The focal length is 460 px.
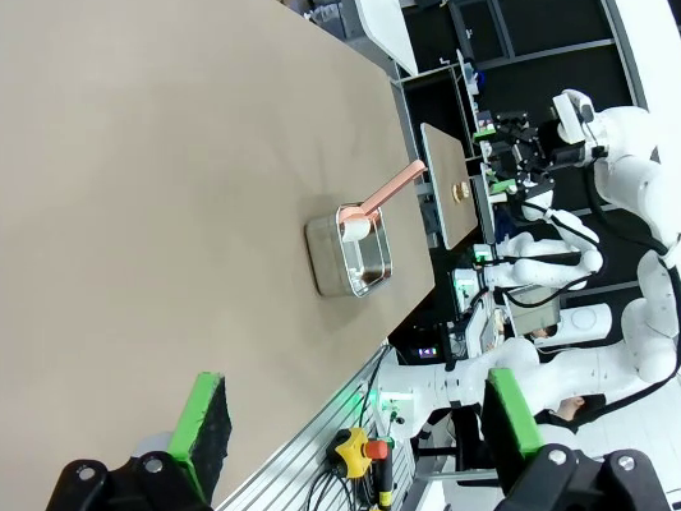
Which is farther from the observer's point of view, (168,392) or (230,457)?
(230,457)

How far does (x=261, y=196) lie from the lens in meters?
0.541

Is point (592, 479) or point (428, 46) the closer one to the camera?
point (592, 479)

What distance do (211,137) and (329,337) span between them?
1.024ft

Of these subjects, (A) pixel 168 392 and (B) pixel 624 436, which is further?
(B) pixel 624 436

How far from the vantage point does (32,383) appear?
24.7cm

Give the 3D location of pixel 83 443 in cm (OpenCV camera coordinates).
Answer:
(-18.0, 13.1, 27.1)

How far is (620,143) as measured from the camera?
66.3cm

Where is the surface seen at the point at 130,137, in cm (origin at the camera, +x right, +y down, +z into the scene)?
(-18.1, -10.2, 36.5)

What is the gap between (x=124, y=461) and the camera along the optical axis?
29.9 cm

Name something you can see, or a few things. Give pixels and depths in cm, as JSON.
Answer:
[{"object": "pan", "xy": [322, 259], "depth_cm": 60.8}]

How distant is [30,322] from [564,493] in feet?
1.001

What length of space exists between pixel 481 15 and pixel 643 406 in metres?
4.159

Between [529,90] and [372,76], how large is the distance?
3.883 meters

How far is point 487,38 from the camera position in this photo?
4.203 m

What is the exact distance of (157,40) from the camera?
405mm

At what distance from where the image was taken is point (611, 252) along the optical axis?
4233 mm

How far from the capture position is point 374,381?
1.091 metres
